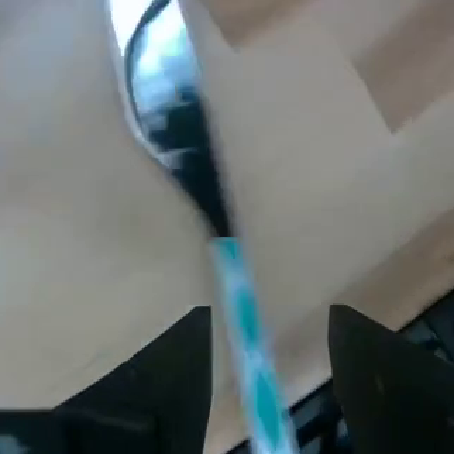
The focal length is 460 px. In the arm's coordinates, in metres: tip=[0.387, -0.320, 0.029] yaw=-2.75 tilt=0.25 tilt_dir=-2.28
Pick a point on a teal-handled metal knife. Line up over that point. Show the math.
Teal-handled metal knife: at (243, 308)
Spot straight below the gripper: (256, 301)
Offset right in the image ≈ -0.005 m
Offset up in the image ≈ -0.001 m
Image right, in the arm's axes = (cos(yaw), sin(yaw)) = (cos(-2.75), sin(-2.75)) = (-0.924, -0.382)
Image up, in the arm's axes = (-sin(yaw), cos(yaw)) = (0.382, -0.924)
Move = offset right × image right + offset up × image up = -0.005 × (-0.924, -0.382) + (-0.001) × (0.382, -0.924) = (0.004, 0.003) m
Goal = tip + move = (0.387, -0.320) + (0.004, 0.003) = (0.391, -0.317) m
Length of the move = √(0.004² + 0.003²) = 0.005 m
Lined up to begin with (within 0.02 m)? 0.005 < 0.02, so yes
